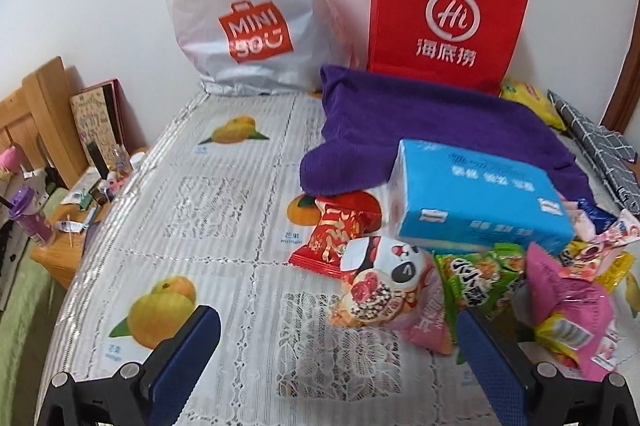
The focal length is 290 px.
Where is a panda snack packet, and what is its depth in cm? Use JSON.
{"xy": [384, 273], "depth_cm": 15.1}
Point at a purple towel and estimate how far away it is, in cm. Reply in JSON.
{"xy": [371, 111], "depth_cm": 35.6}
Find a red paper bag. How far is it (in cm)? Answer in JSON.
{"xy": [447, 6], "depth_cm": 30.7}
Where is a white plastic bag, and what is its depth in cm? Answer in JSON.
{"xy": [255, 20], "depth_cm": 30.5}
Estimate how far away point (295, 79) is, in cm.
38.7
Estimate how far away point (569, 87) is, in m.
0.474
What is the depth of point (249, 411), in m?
0.142
